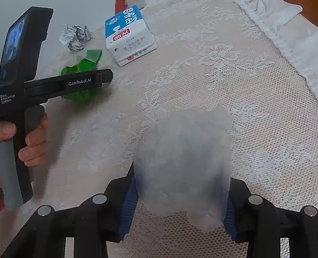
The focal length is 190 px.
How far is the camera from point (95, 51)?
22.4 cm

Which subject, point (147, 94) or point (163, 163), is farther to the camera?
point (147, 94)

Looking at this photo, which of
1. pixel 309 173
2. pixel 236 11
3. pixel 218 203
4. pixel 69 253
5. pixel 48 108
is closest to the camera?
pixel 218 203

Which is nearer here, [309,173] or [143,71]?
[309,173]

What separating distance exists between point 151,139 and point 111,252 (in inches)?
4.77

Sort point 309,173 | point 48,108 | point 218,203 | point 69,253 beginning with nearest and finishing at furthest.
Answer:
point 218,203
point 309,173
point 69,253
point 48,108

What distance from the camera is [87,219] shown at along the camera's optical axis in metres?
0.068

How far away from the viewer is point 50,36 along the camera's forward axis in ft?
1.248

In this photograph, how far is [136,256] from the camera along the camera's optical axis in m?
0.137

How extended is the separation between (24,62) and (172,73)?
168mm

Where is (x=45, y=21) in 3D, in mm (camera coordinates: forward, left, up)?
(150, 122, 108)

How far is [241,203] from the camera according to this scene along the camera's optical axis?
76 millimetres

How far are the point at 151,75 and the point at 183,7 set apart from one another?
17.2cm

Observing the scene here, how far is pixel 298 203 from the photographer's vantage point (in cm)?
10.5

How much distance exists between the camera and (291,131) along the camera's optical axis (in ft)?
0.430

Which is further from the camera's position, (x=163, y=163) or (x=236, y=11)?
(x=236, y=11)

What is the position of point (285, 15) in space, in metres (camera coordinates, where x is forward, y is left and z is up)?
(0.184, -0.171, 0.155)

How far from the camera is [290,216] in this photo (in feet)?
0.211

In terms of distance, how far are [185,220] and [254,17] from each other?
26.4cm

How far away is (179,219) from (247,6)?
0.296 metres

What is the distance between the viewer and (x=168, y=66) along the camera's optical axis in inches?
9.08

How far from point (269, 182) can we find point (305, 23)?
221 mm

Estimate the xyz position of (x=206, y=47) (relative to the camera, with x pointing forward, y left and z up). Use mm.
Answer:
(219, -59, 102)
